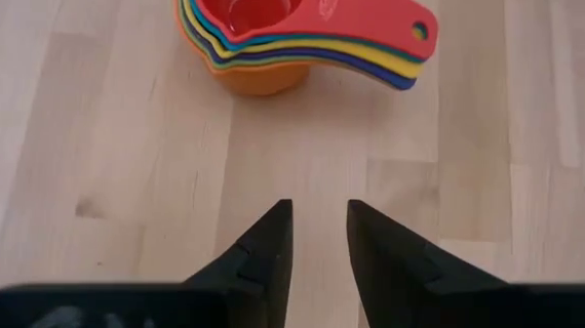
The red cup at pixel x=272, y=2 has a depth from the camera of one hundred ninety-one millimetres.
Point x=348, y=140 lies at roughly two hundred twenty-three millimetres from the camera.
The z-distance from the camera to point x=486, y=210 is two hundred fourteen millimetres.
The distance between the lens and point x=359, y=156 is two hundred twenty-one millimetres.
